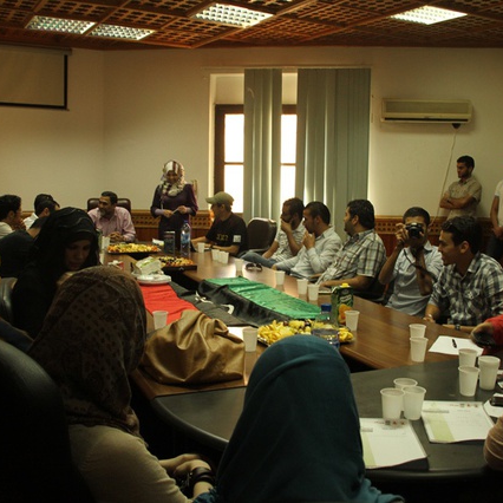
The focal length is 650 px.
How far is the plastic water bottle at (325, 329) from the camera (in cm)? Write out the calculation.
Endpoints: (331, 305), (331, 344)
Real size ≈ 15.2 cm
Size in pixels = 344 - 305 = 39 px
Depth = focal length · real size / size in pixels = 650 · 15.2 / 39 = 253.3 cm
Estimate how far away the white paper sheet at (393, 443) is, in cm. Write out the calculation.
Endpoints: (362, 452), (426, 452)
Real size ≈ 16.3 cm
Size in pixels = 426 - 362 = 64 px
Depth = focal length · real size / size in pixels = 650 · 16.3 / 64 = 165.5 cm
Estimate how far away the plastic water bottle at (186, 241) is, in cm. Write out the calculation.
Endpoints: (186, 222), (186, 256)
Real size ≈ 29.9 cm
Size in pixels = 256 - 222 = 34 px
Depth = focal length · real size / size in pixels = 650 · 29.9 / 34 = 571.6 cm
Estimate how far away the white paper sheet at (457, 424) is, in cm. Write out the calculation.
Endpoints: (423, 422), (493, 422)
Real size ≈ 19.8 cm
Size in pixels = 493 - 423 = 70 px
Depth = focal length · real size / size in pixels = 650 · 19.8 / 70 = 183.9 cm
